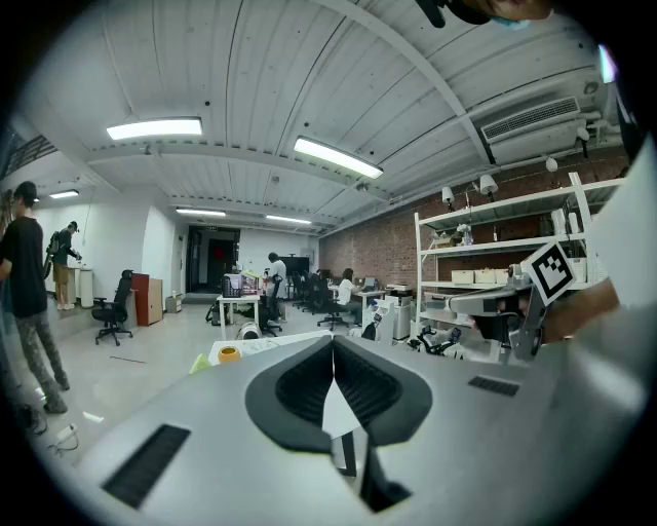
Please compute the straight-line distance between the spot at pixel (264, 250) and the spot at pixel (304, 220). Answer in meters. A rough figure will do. 1.9 meters
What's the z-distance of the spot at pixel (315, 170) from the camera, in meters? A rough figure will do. 2.3 meters
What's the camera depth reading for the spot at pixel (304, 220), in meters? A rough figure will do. 4.1 meters
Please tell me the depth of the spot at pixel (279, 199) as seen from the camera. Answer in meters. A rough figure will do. 3.6 meters
